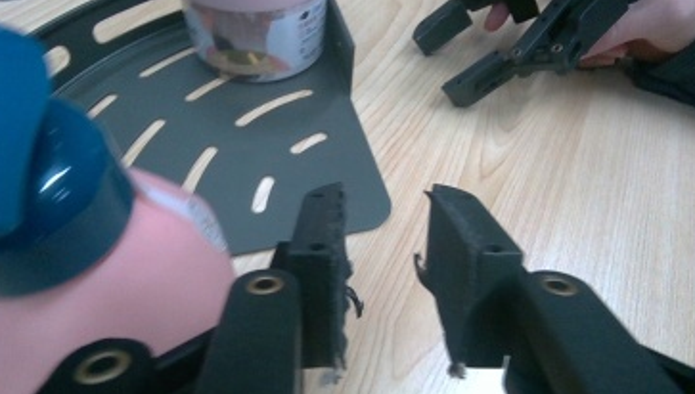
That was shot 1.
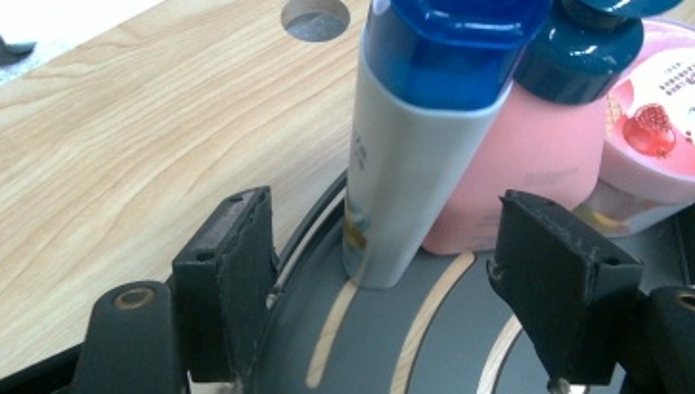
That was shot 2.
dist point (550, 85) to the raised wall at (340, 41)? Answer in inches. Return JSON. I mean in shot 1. {"answer_in": 6.2}
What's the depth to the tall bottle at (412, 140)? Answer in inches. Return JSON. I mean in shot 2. {"answer_in": 4.2}
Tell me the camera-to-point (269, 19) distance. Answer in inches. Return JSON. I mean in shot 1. {"answer_in": 9.6}
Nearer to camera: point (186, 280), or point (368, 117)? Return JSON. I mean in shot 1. {"answer": "point (186, 280)"}
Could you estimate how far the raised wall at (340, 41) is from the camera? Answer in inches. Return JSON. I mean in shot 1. {"answer_in": 10.8}
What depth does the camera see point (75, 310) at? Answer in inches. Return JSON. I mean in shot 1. {"answer_in": 3.2}
